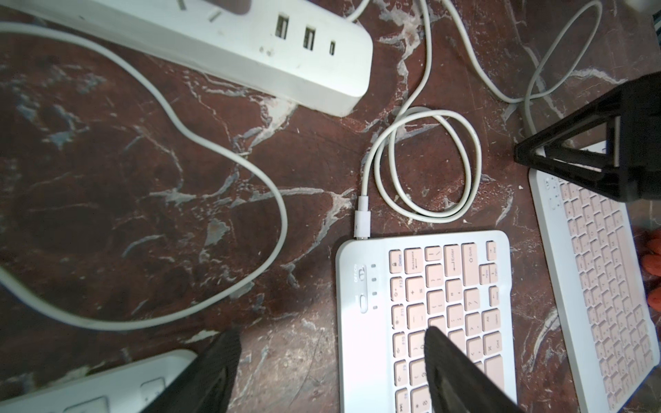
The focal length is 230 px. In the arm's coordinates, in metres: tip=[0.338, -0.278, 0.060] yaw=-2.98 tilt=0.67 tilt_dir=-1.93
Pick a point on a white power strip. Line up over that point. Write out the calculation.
White power strip: pixel (287, 49)
Where the gripper would land: (302, 304)
Error right in the picture ≈ -0.016 m
Error up in the picture ≈ 0.125 m
Picture right, in the arm's axes = (cos(yaw), sin(yaw)) = (cos(-2.98), sin(-2.98)) = (-0.987, -0.161)
Picture up, in the arm's axes = (-sin(yaw), cos(yaw)) = (0.161, -0.987)
Move = error right × picture right + error up × picture up = -0.016 × (-0.987, -0.161) + 0.125 × (0.161, -0.987) = (0.036, -0.121) m
New position = tip + move = (0.338, -0.278) + (0.036, -0.121) = (0.374, -0.399) m
Distance to move = √(0.036² + (-0.121)²) = 0.126 m
Lined up already (within 0.02 m)? 0.126 ≥ 0.02, so no
